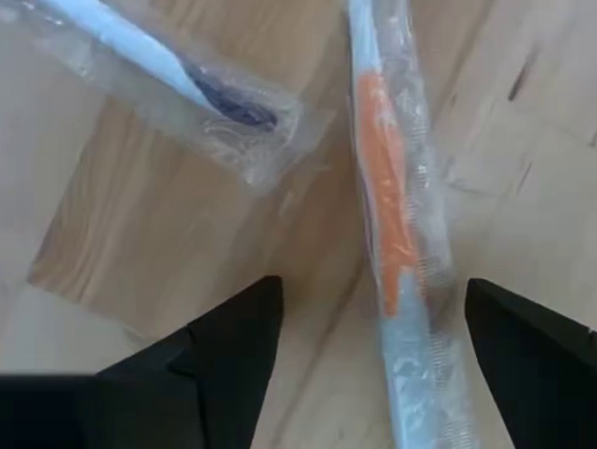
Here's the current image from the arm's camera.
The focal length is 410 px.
1. How long is a straight line from the fingertips to the orange toothbrush at <389, 211>, in centimetres? Digits only.
2.3
